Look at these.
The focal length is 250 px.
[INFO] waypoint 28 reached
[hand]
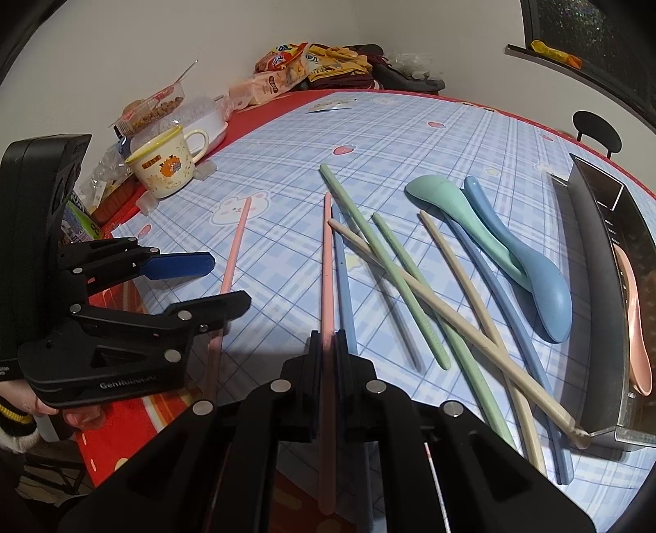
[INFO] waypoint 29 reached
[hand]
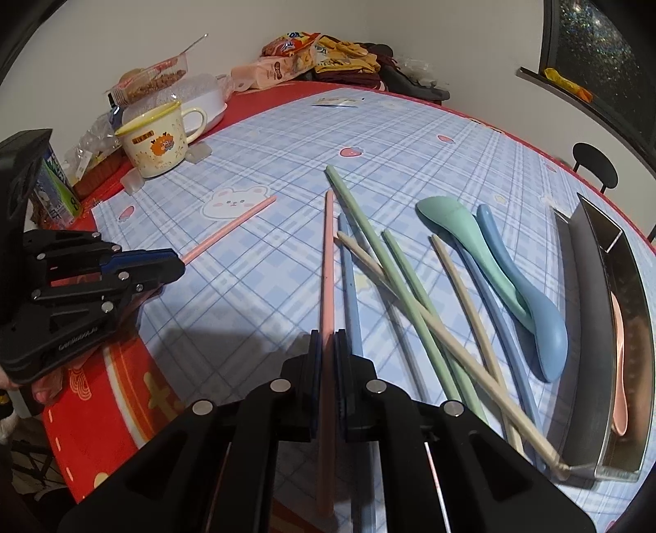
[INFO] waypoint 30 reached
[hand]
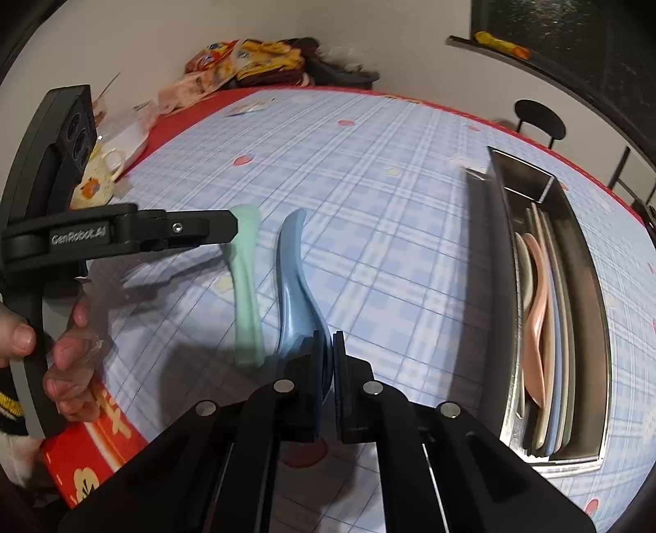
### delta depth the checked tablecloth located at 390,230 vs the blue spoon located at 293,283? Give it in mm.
36 millimeters.

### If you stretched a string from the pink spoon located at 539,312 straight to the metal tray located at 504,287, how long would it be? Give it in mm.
35 millimeters.

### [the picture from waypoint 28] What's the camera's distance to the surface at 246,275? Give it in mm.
177 millimeters.

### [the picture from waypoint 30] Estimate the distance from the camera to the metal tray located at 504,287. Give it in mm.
126 millimeters.

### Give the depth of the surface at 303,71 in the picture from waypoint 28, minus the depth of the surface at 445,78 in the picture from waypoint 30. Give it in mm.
-139 millimeters.

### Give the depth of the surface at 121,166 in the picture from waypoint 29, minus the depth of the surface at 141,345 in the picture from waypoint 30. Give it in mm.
181 millimeters.

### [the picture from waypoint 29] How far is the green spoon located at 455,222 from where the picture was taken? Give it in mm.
165 millimeters.

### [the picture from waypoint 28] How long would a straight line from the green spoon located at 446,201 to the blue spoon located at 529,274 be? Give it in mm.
81 millimeters.

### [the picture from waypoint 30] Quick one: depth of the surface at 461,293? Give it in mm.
154 millimeters.

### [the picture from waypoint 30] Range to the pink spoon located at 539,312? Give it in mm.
119 millimeters.

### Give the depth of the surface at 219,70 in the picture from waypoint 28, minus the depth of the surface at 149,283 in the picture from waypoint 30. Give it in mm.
371 millimeters.

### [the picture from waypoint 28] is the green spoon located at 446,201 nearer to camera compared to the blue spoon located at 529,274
No.

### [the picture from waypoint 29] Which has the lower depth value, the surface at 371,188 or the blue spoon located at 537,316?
The blue spoon located at 537,316.

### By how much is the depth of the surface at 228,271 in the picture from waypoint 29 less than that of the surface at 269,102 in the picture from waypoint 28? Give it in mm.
425 millimeters.

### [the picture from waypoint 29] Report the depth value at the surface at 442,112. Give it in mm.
390 millimeters.

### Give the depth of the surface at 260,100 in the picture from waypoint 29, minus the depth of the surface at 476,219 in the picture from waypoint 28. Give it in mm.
298 millimeters.

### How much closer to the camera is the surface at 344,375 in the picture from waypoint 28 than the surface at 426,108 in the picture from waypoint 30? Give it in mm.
289 millimeters.

